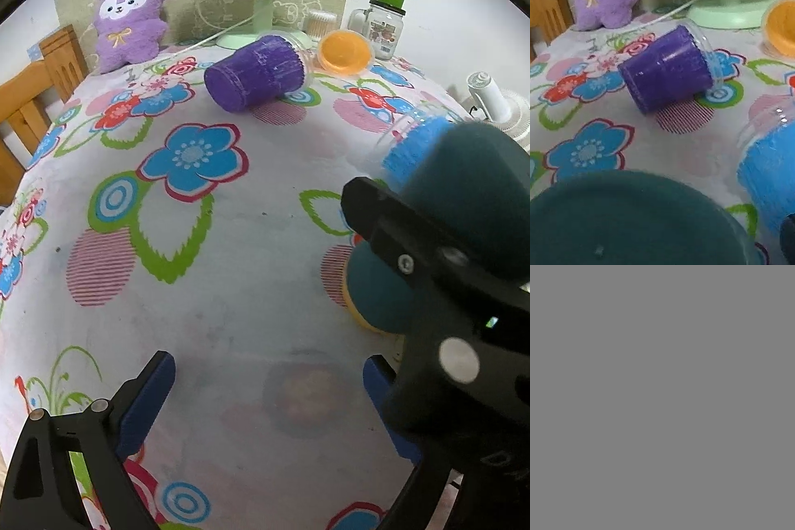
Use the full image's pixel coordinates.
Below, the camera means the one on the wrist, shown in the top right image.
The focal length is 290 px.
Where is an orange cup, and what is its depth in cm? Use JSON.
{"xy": [792, 28], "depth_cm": 33.8}
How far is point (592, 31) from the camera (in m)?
0.523
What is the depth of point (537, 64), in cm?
44.1
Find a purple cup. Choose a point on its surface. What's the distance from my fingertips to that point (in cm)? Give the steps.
Where the fingertips would meet: pixel (679, 218), depth ≈ 12.9 cm
Purple cup: pixel (665, 73), depth ≈ 24.5 cm
Forward = object depth - fingertip depth = 24.5 - 12.9 = 11.6 cm
Right of the fingertips ≈ -1.1 cm
Down from the fingertips ≈ -9.2 cm
Straight-line distance = √(forward² + right² + down²) = √(11.6² + (-1.1)² + (-9.2)²) = 14.8 cm
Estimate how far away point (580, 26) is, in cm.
52.2
